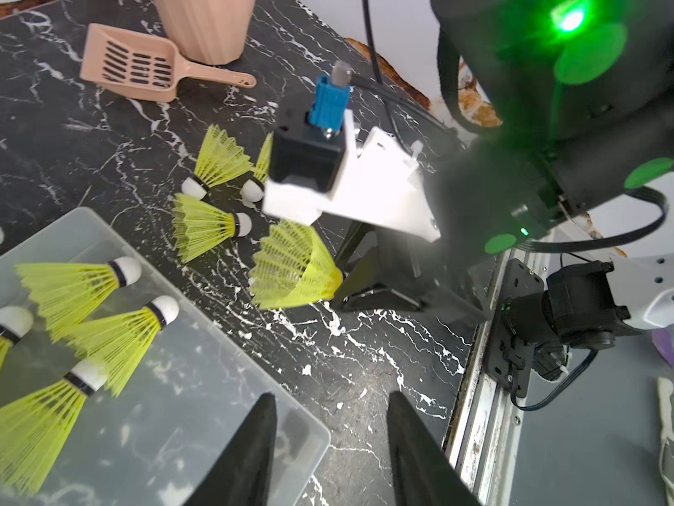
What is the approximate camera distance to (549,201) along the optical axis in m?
0.126

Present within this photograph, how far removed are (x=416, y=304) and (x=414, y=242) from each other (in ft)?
0.108

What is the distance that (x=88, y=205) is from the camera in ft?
0.948

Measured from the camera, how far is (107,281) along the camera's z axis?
24.7cm

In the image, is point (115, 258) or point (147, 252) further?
point (147, 252)

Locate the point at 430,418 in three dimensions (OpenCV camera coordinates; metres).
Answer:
(0.112, 0.187, 0.346)

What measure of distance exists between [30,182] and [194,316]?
0.207 m

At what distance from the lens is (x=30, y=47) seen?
0.322 metres

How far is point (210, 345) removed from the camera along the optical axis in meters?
0.286

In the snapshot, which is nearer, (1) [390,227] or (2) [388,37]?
(1) [390,227]

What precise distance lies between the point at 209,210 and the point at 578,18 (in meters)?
0.294

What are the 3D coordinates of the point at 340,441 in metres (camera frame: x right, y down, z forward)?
(0.003, 0.185, 0.301)

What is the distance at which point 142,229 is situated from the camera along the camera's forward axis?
0.300 m

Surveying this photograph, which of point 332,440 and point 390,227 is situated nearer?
point 390,227

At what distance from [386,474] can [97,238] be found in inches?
14.21

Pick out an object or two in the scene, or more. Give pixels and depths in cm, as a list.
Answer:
- metal rail [486, 394]: 38.3 cm
- frosted storage box [201, 416]: 26.5 cm

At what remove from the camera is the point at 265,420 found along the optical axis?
0.081 meters

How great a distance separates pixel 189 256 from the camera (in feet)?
0.927
